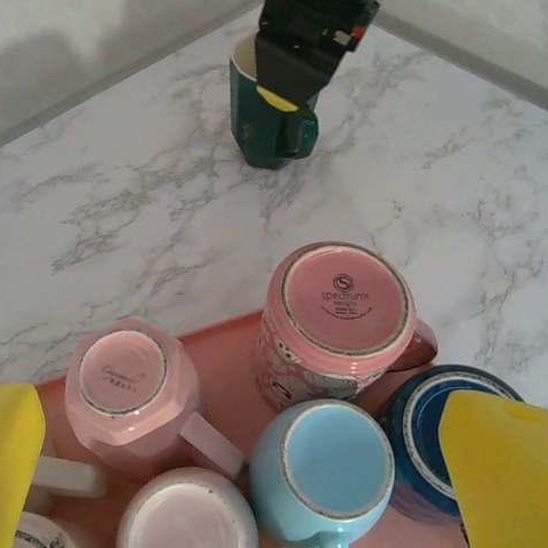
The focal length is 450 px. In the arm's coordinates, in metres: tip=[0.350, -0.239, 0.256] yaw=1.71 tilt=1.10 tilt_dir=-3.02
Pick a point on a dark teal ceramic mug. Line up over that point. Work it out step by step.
Dark teal ceramic mug: at (264, 137)
Going straight down, the gripper lands at: (229, 495)
Offset right in the image ~ 0.024 m
Offset up in the image ~ 0.310 m
Image right, in the arm's axes = (cos(yaw), sin(yaw)) = (cos(1.71), sin(1.71)) = (-0.139, 0.990)
Image up, in the arm's axes = (-sin(yaw), cos(yaw)) = (-0.990, -0.139)
Move = offset right * image right + offset up * image up = 0.024 * (-0.139, 0.990) + 0.310 * (-0.990, -0.139) = (-0.310, -0.019) m
Target = tip + move = (0.350, -0.239) + (-0.310, -0.019) = (0.040, -0.258) m
Length of the move = sqrt((-0.310)**2 + (-0.019)**2) = 0.311 m
Lined up before moving (within 0.02 m)? 0.311 >= 0.02, so no
